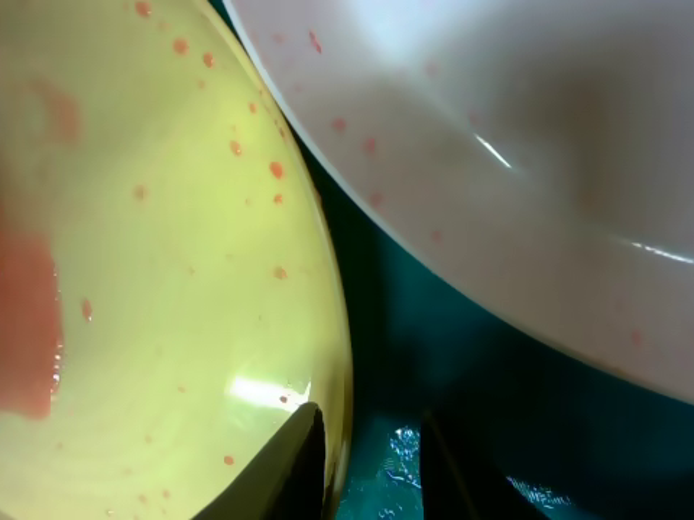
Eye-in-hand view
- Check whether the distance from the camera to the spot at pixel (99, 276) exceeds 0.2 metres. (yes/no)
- No
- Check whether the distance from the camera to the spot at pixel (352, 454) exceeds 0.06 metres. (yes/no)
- Yes
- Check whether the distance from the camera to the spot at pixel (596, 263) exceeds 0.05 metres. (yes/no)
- Yes
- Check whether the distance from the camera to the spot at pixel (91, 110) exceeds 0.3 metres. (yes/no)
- No
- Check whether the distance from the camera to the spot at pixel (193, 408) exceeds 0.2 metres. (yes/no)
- No
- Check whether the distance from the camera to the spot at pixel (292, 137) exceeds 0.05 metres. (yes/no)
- Yes
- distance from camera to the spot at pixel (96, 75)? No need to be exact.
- About 0.11 metres
